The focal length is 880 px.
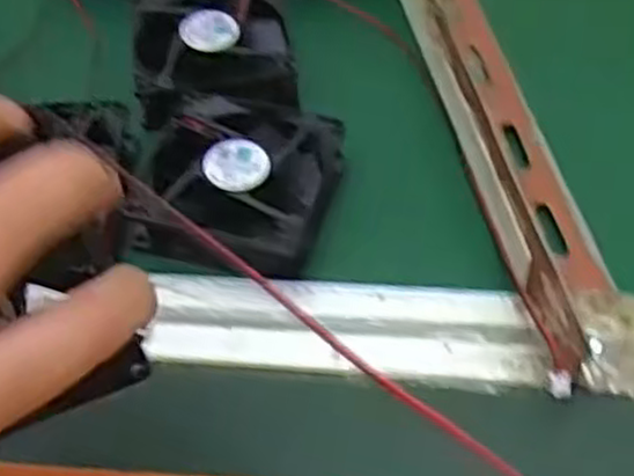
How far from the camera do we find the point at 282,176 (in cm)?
39.4

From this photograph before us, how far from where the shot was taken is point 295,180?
0.39 meters

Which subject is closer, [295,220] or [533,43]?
[295,220]

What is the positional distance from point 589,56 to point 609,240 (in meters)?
0.12

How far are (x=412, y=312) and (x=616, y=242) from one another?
0.880 ft

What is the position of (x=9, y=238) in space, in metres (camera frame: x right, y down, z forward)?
(-0.070, 0.000, 0.198)

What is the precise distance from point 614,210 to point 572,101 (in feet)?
0.25

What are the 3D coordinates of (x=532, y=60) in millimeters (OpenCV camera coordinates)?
(142, -115, 592)

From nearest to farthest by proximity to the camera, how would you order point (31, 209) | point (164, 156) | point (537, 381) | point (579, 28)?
point (31, 209) → point (537, 381) → point (164, 156) → point (579, 28)

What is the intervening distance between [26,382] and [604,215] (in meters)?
0.46

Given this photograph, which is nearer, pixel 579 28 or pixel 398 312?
pixel 398 312

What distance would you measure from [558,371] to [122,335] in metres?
0.18

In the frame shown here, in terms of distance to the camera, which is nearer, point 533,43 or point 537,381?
point 537,381

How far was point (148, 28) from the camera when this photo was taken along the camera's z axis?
0.46 metres

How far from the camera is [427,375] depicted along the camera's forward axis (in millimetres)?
343

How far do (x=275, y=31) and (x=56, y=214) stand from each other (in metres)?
0.28

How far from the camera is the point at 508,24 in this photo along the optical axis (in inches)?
23.36

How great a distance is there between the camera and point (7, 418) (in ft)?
0.67

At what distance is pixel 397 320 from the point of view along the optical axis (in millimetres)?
361

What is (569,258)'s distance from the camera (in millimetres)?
379

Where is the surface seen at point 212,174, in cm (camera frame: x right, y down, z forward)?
(-4.6, -2.8, 38.9)

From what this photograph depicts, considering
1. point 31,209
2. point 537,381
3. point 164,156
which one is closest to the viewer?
point 31,209

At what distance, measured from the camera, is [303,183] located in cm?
38.9
